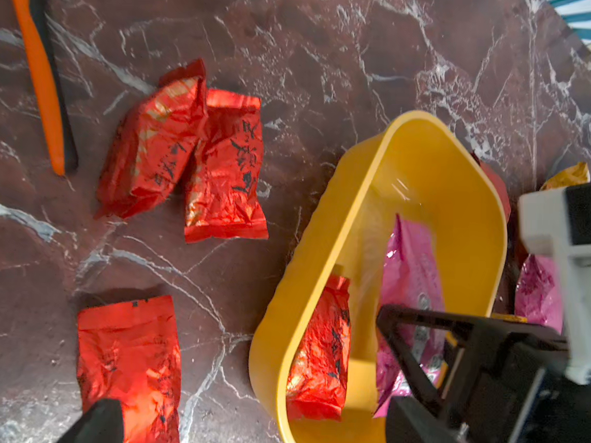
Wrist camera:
Input: Tool tip moves 10 cm along its heading. Still short of the red tea bag near (128, 377) afterwards? Return JSON.
Output: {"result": false}
Input: Sideways adjustment for the red tea bag near (128, 377) in cm? Return JSON. Positive means right.
Output: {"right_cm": -7.0}
